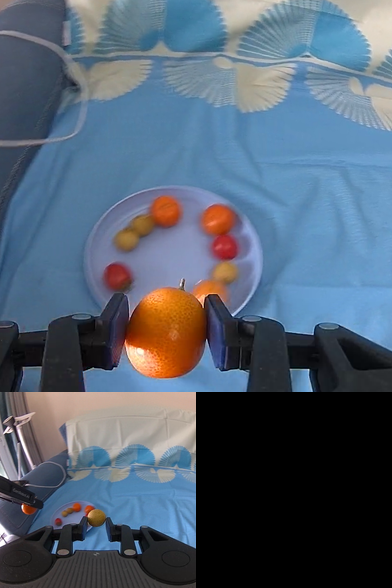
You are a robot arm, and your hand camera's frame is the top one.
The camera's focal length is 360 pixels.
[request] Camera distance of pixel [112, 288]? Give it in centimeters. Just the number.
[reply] 36.0
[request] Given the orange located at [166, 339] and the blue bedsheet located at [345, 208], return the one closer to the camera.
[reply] orange
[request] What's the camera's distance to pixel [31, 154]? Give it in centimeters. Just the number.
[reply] 48.5
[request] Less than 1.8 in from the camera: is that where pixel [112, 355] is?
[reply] no
